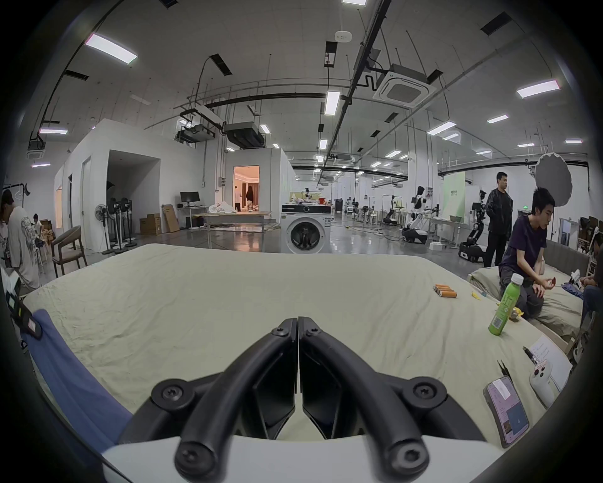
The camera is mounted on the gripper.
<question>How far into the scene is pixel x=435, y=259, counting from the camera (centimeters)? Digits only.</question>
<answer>281</answer>
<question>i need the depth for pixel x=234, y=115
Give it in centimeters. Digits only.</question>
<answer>591</answer>
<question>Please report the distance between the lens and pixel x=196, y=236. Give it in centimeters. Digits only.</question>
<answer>422</answer>
